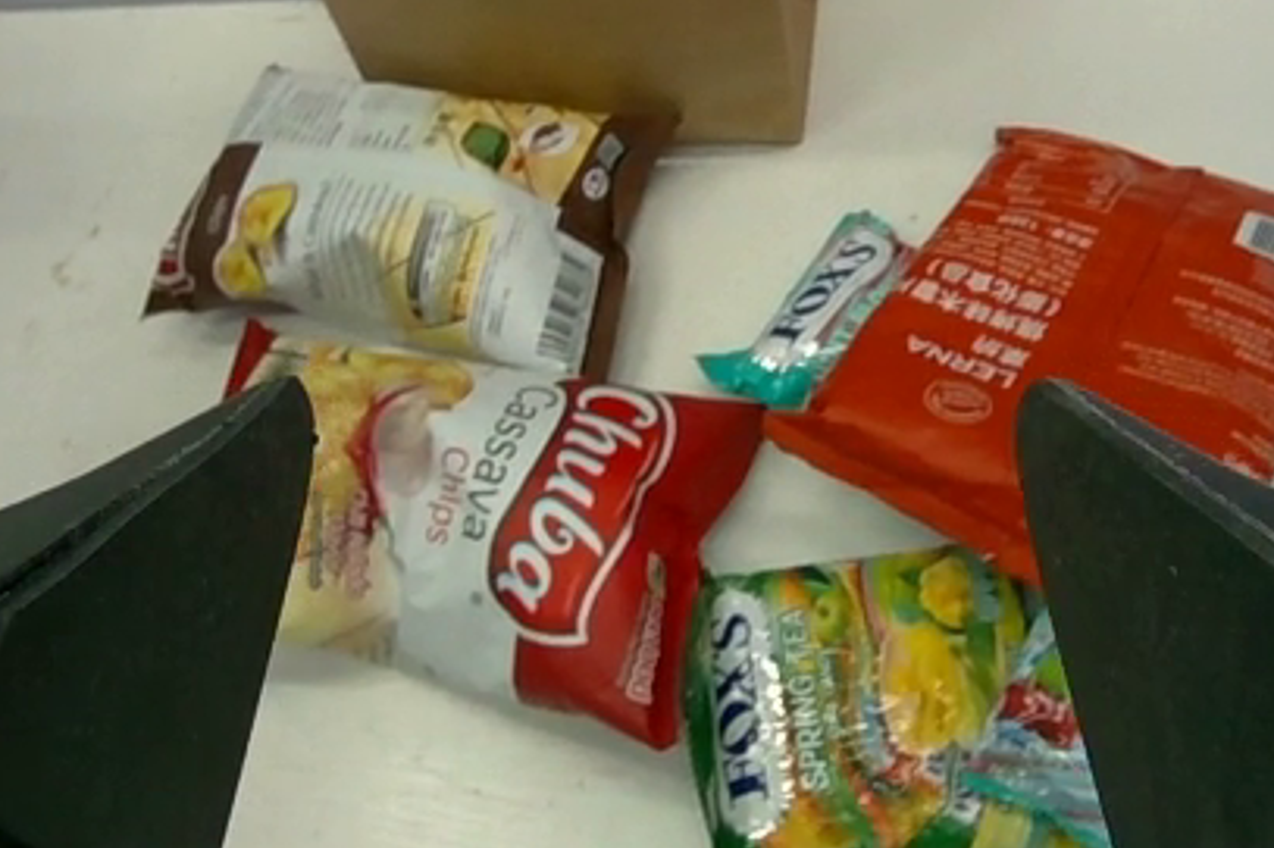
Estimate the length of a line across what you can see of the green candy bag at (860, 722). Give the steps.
Physical size ~ 12.1 cm
Edges: (689, 745), (990, 706)
Apparent size = sqrt((990 - 689)**2 + (745 - 706)**2) = 304 px
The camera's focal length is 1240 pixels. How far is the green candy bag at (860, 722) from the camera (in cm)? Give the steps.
Depth = focal length * physical size / apparent size = 1240 * 12.1 / 304 = 49.4 cm
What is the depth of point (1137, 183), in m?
0.584
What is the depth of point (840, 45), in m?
0.743
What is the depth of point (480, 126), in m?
0.647
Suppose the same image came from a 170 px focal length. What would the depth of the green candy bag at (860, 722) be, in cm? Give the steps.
Depth = focal length * physical size / apparent size = 170 * 12.1 / 304 = 6.8 cm
